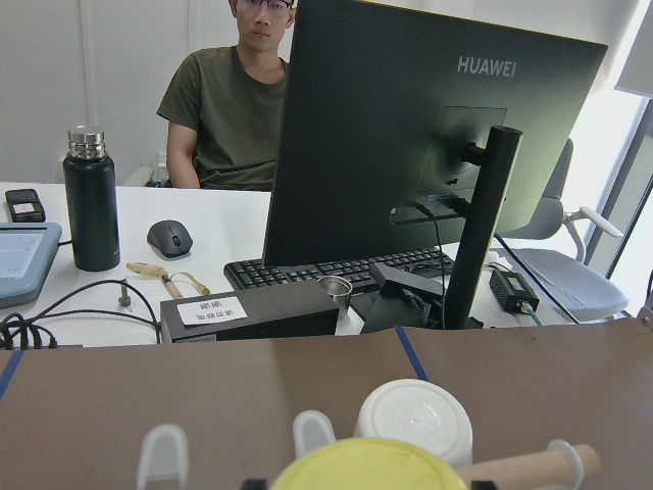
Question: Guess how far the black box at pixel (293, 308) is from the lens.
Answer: 64.3 centimetres from the camera.

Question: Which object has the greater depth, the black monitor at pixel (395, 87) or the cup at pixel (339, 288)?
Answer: The cup is further.

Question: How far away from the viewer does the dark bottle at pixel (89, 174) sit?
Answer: It's about 70.1 centimetres away.

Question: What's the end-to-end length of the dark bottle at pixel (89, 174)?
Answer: 23.1 centimetres or so.

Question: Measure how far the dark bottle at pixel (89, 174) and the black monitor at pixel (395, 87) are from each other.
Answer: They're about 46.7 centimetres apart.

